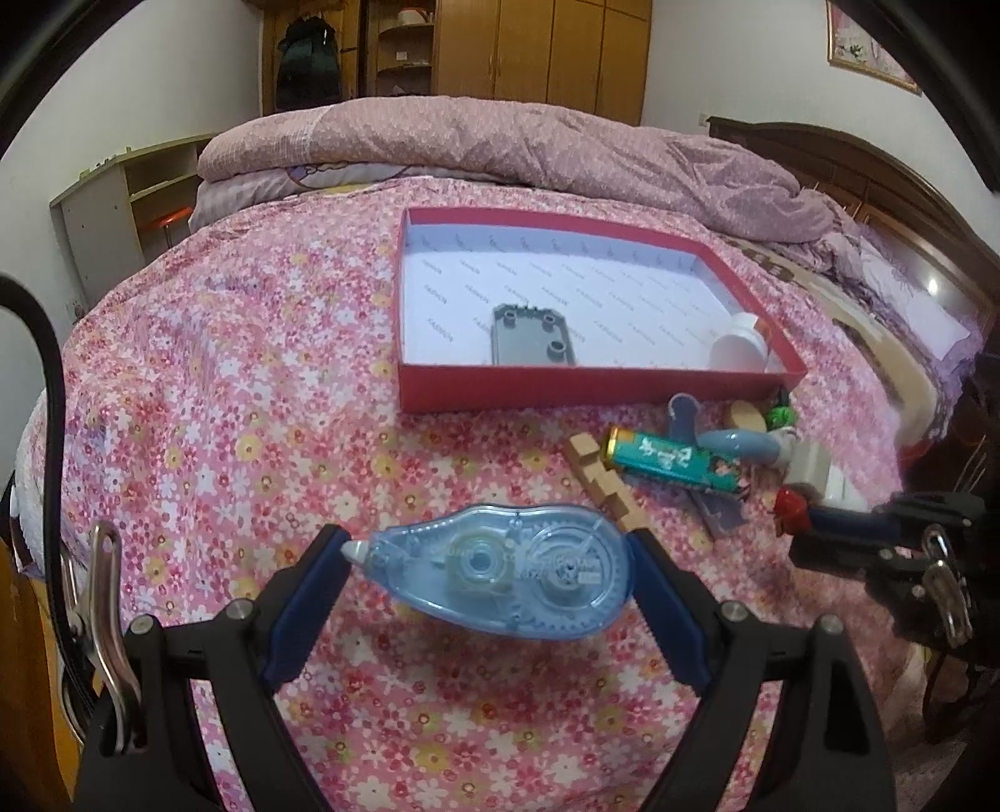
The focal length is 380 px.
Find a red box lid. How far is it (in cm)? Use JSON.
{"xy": [563, 385], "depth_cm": 17.5}
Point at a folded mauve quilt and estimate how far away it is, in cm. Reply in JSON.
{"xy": [500, 138], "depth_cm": 60.8}
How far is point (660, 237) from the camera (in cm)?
29.4
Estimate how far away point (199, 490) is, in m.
0.129
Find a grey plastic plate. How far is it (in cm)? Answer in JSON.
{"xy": [532, 335], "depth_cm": 21.6}
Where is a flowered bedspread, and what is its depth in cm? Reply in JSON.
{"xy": [250, 406], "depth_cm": 15.3}
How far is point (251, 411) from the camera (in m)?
0.152
